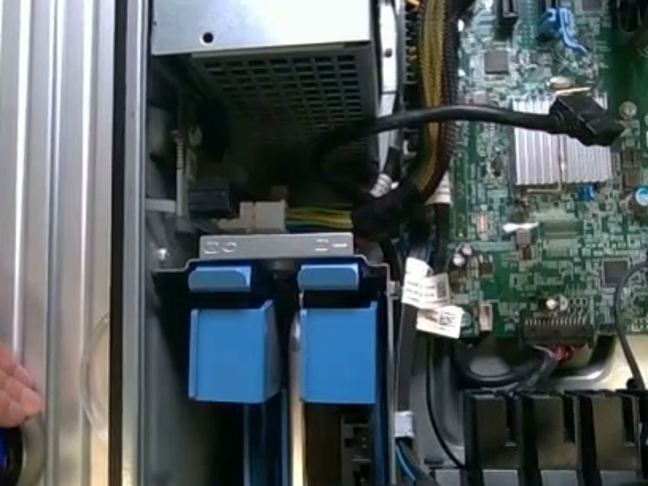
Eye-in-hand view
Prompt: The point at <257, 290> is how far from the camera?
Response: The photo places the point at <257, 290> at a depth of 18.0 cm.

Prompt: I want to know how far the point at <298, 241> is from the camera.
Response: The estimated depth of the point at <298, 241> from the camera is 17.8 cm.

Prompt: i need the depth for the point at <575, 311>
Response: The point at <575, 311> has a depth from the camera of 29.9 cm.

Prompt: What's the depth to the point at <29, 198>?
Response: The point at <29, 198> lies at roughly 36.3 cm from the camera.

